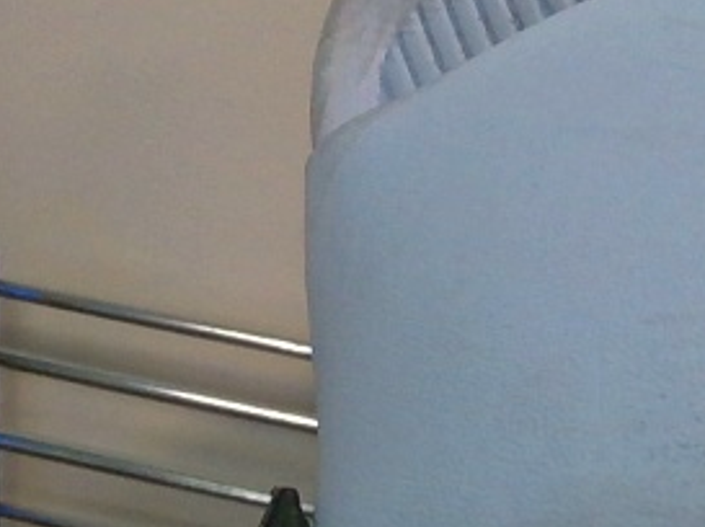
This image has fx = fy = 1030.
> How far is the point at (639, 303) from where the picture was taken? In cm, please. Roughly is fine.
7cm
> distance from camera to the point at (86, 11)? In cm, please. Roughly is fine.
45cm
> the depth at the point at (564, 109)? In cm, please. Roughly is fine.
9cm
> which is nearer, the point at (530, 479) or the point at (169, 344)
The point at (530, 479)
